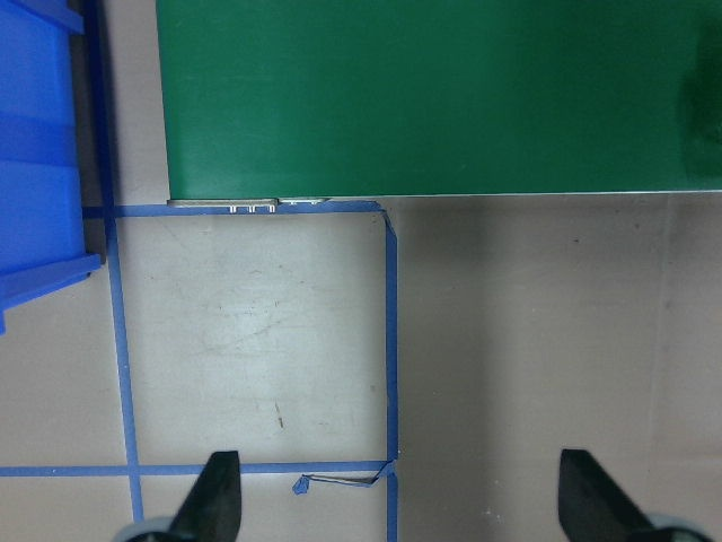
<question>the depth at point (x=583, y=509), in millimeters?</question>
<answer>129mm</answer>
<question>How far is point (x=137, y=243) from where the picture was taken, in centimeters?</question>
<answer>45.2cm</answer>
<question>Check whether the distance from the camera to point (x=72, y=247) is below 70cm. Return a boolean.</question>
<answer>true</answer>
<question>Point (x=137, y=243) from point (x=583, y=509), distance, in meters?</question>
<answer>0.417m</answer>
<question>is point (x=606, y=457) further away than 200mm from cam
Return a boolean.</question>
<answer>true</answer>
